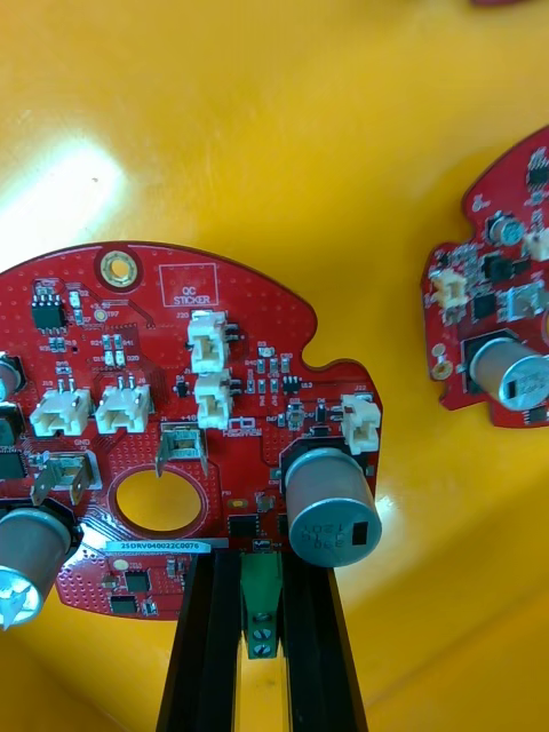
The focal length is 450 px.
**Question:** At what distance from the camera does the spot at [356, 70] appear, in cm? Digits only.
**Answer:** 11.5

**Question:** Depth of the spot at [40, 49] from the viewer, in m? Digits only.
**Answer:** 0.107

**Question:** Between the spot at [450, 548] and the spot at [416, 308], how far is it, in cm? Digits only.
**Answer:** 8.7

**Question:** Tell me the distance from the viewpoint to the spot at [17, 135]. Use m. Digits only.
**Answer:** 0.111

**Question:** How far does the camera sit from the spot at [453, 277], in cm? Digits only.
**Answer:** 11.3

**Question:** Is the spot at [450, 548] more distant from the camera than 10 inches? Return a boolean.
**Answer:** false

